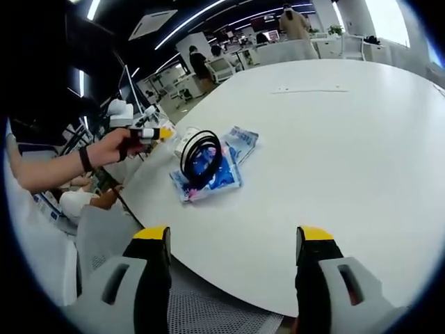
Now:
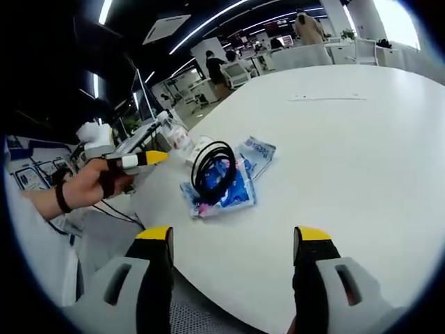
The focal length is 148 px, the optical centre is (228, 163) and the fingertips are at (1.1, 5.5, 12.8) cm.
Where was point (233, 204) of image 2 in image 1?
[221, 186]
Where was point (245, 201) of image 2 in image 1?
[231, 183]
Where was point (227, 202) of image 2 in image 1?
[215, 185]
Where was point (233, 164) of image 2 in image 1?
[219, 152]
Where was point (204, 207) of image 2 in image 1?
[193, 191]
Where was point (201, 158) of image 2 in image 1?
[189, 147]
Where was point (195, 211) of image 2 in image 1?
[185, 196]
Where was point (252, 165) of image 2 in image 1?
[237, 152]
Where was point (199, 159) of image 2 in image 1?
[187, 148]
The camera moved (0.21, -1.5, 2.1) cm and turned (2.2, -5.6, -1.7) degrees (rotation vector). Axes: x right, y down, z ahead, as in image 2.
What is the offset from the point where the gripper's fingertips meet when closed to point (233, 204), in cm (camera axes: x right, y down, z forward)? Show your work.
Match in image 1: (221, 186)
Lens distortion: small
Without the rotation = (221, 186) rotated by (-2.2, 5.6, 1.7) degrees = (235, 192)
Shift in y = 192 - 204 = -12 px
Pixels from centre = 192 - 163 = 29 px
Depth = (focal length * move down - pixels from centre * move ahead) / shift = (148 * (-1.5) - 29 * 2.1) / (-12) = (-222 - 60.9) / (-12) = -282.9 / (-12) = 23.6 cm
Right of the camera ≈ 0.9 cm
Down from the camera ≈ 6.7 cm
From the fingertips = (right, down, depth) - fingertips = (0.9, 6.7, 23.6) - (1.1, 5.5, 12.8) = (-0.2, 1.2, 10.8) cm
If I closed now, would that point be between the fingertips? no
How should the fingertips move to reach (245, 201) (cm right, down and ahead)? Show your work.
Match in image 1: (231, 183)
Lens distortion: small
Without the rotation = (231, 183) rotated by (-2.2, 5.6, 1.7) degrees = (245, 189)
Shift in y = 189 - 201 = -12 px
Pixels from centre = 189 - 163 = 26 px
Depth = (focal length * move down - pixels from centre * move ahead) / shift = (148 * (-1.5) - 26 * 2.1) / (-12) = (-222 - 54.6) / (-12) = -276.6 / (-12) = 23.1 cm
Right of the camera ≈ 2.8 cm
Down from the camera ≈ 6.1 cm
From the fingertips = (right, down, depth) - fingertips = (2.8, 6.1, 23.1) - (1.1, 5.5, 12.8) = (1.7, 0.6, 10.3) cm
If I closed now, would that point be between the fingertips? no
